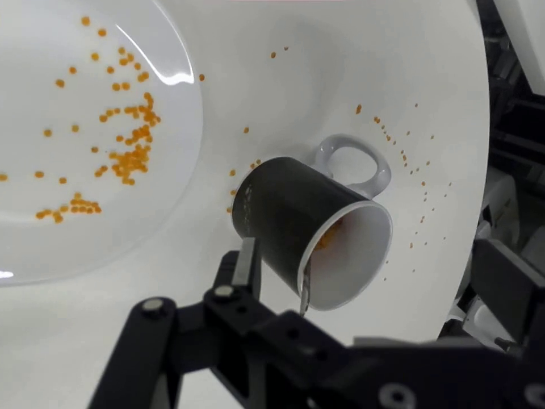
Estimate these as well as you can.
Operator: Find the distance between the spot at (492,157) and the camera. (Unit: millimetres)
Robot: 1870 mm
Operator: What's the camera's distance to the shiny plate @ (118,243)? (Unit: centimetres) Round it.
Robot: 27 cm
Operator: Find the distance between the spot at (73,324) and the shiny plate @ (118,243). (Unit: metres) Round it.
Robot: 0.08 m
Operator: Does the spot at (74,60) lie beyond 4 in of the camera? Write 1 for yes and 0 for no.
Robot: 1
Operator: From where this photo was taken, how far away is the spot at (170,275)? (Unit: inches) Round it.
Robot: 12 in
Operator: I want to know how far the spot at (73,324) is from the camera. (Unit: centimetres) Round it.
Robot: 29 cm
